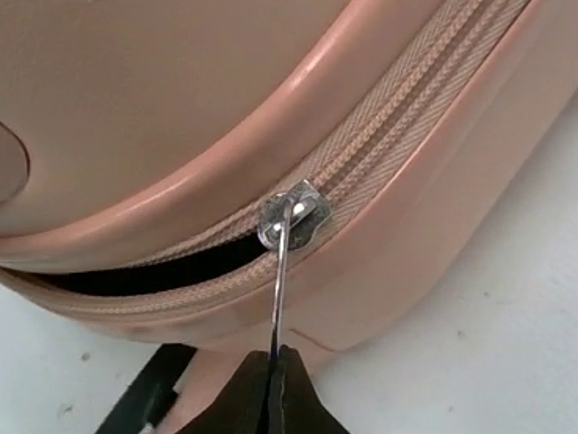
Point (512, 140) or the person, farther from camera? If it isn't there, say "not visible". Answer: not visible
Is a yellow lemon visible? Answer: no
Please compare point (83, 365) and point (10, 182) and say which is nearer to the camera. Answer: point (10, 182)
